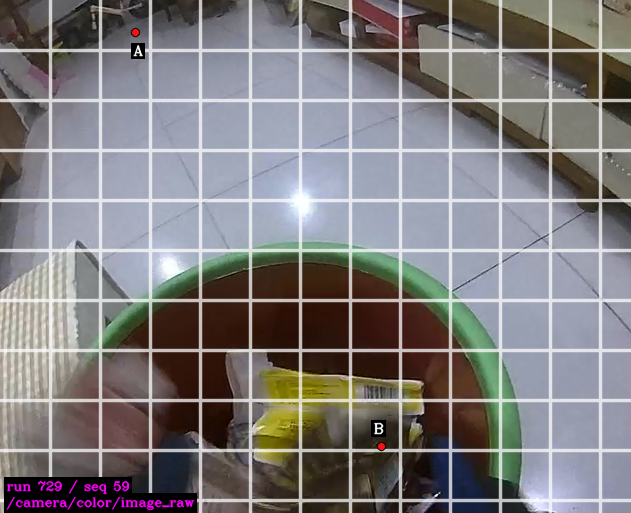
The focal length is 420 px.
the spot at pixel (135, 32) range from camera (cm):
302.5
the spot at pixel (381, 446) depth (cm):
25.9
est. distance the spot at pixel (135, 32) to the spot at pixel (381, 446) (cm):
383.1
